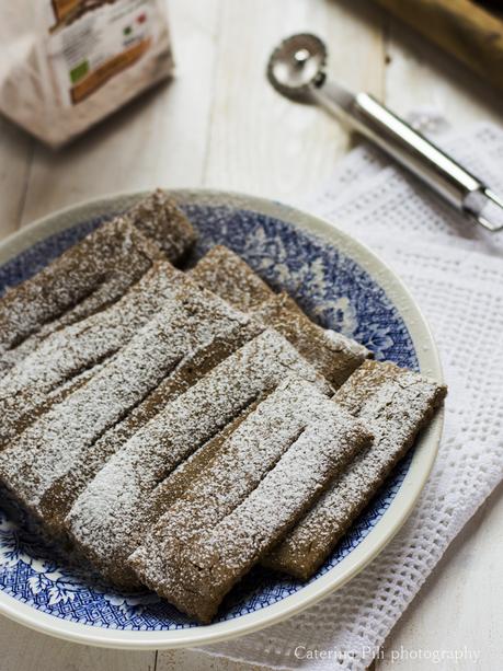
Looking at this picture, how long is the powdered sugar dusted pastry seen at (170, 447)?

12.0 cm

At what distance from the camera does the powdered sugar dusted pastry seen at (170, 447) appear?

54.8 cm

